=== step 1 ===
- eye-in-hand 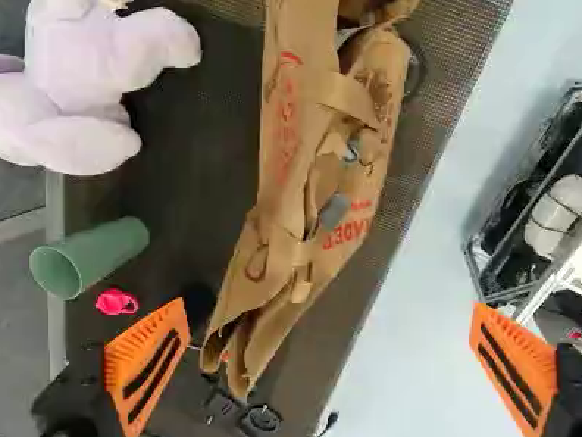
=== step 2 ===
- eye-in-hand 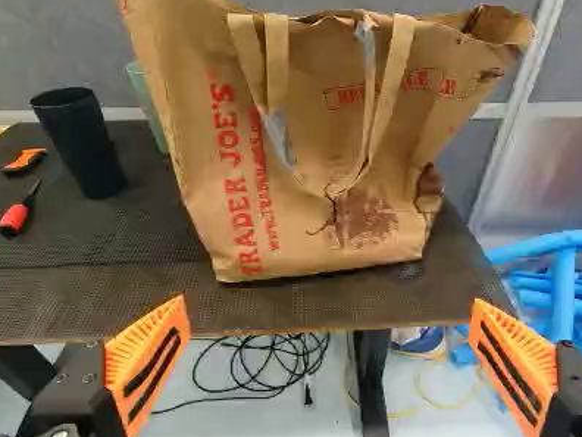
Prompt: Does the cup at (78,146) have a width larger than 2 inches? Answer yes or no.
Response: yes

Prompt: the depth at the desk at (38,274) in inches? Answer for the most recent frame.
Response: roughly 18.7 inches

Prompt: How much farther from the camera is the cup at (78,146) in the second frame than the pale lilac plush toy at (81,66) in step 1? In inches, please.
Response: 4.5 inches

